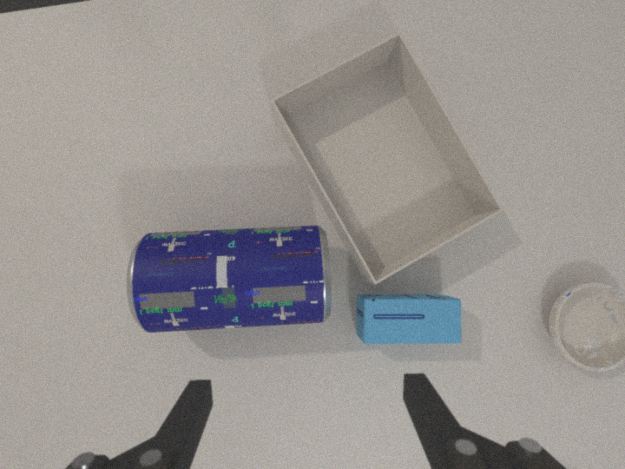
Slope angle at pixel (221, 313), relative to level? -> 38°
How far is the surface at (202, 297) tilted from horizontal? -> 16°
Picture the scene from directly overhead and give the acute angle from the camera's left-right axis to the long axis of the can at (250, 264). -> 3°
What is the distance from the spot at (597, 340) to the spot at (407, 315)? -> 6.5 inches
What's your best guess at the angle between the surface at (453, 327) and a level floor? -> 0°
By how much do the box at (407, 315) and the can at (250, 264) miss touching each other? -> 1.0 inches
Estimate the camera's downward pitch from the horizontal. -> 85°
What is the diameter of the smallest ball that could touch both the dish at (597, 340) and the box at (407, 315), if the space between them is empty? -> 3.1 inches
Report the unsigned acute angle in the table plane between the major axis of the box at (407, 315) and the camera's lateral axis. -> 0°
